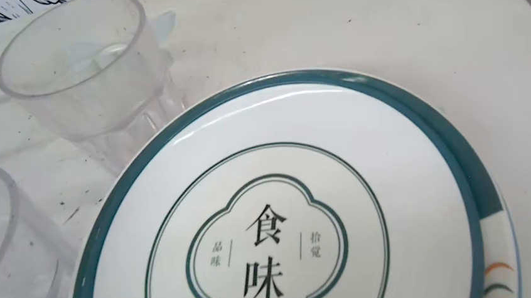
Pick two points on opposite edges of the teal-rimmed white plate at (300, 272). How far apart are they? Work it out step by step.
Physical size ≈ 19.5 cm
Edges: (79, 270), (518, 266)
Size in pixels = √((518 − 79)² + (270 − 266)²) = 439 px
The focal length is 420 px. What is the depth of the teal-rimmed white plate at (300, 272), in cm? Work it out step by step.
Distance from the camera = focal length × physical size / size in pixels = 420 × 19.5 / 439 = 18.7 cm
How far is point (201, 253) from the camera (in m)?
0.208
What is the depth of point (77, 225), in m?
0.270
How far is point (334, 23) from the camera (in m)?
0.351
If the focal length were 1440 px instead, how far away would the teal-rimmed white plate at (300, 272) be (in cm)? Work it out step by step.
Distance from the camera = focal length × physical size / size in pixels = 1440 × 19.5 / 439 = 64.0 cm
